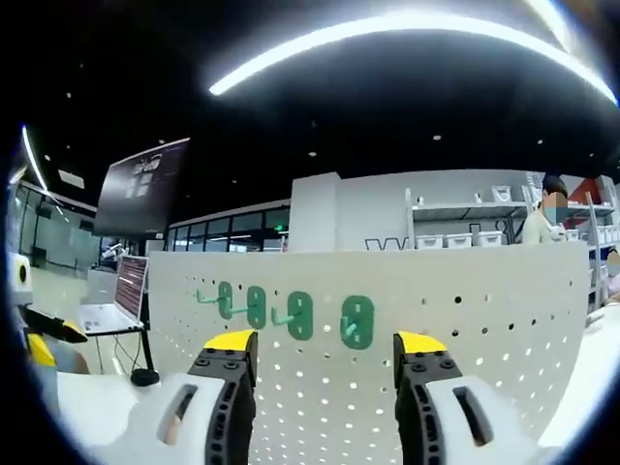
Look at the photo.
<question>Let me know whether the point at (319, 219) is farther from the camera than 1.2 meters.</question>
<answer>yes</answer>
<question>Between the point at (242, 231) and the point at (330, 345), which is at greater depth?</question>
<answer>the point at (242, 231)</answer>
<question>Say whether the point at (323, 279) is located less than 0.2 meters from the camera that shot this.</question>
<answer>yes</answer>
<question>In this picture, how far from the camera is the point at (363, 332) (m)?</question>
<answer>0.15 meters</answer>
<question>Of the two, the point at (272, 97) and the point at (238, 224), which is closest to the camera?</question>
<answer>the point at (272, 97)</answer>
